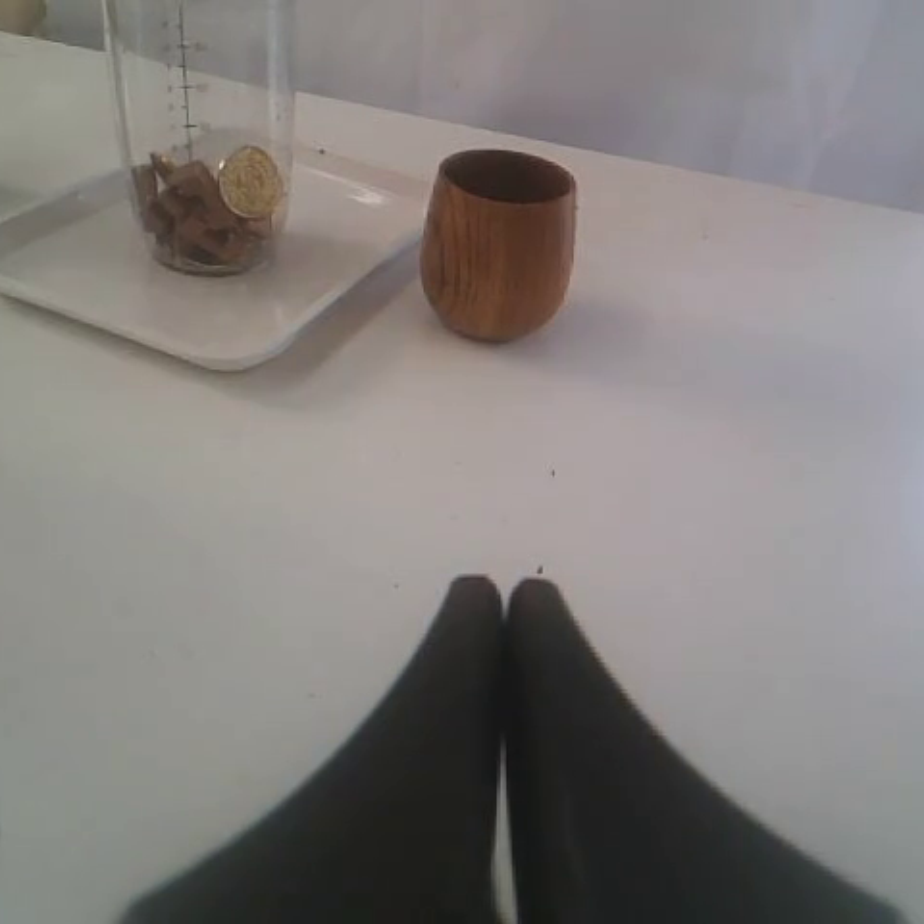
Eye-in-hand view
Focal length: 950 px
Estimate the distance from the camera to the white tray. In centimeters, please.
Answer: 49.4 centimetres, roughly.
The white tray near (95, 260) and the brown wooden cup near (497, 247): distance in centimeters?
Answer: Somewhere around 22.0 centimetres.
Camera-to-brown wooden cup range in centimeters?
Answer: The camera is 42.3 centimetres from the brown wooden cup.
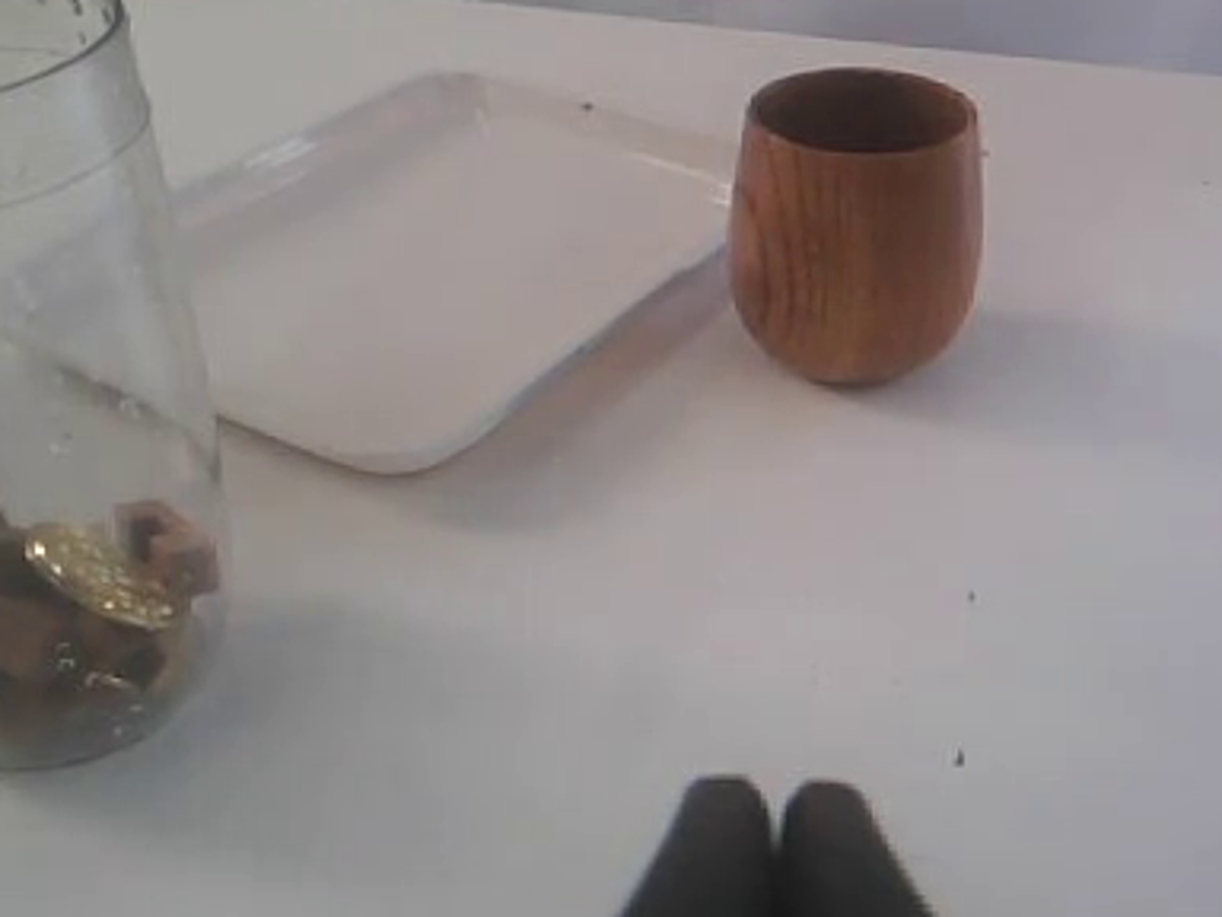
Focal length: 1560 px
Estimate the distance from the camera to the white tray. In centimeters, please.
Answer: 52.3 centimetres, roughly.
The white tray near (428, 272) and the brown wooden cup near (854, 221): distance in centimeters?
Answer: Somewhere around 16.3 centimetres.
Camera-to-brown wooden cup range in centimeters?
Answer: The camera is 43.4 centimetres from the brown wooden cup.
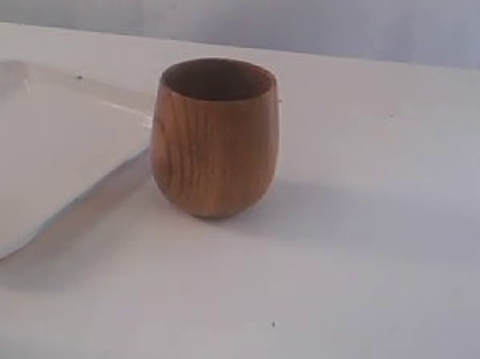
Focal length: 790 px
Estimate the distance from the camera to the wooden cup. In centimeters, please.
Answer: 43.4 centimetres, roughly.
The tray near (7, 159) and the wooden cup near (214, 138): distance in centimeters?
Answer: Somewhere around 16.1 centimetres.
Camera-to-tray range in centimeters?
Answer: The camera is 52.6 centimetres from the tray.
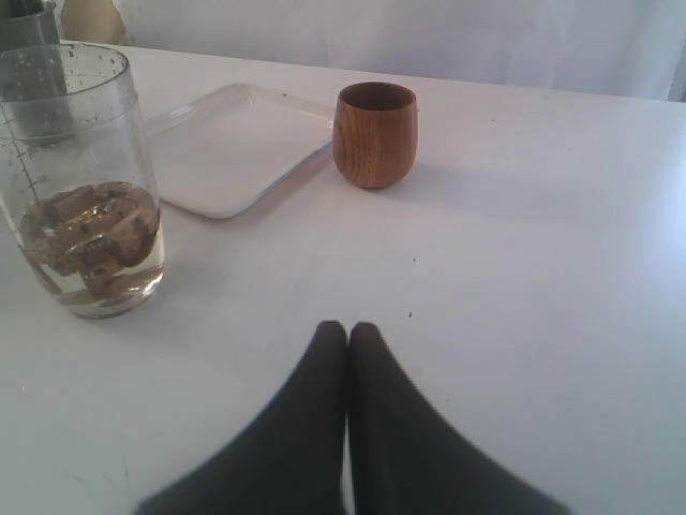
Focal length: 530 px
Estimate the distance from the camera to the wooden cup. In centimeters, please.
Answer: 43.4 centimetres, roughly.
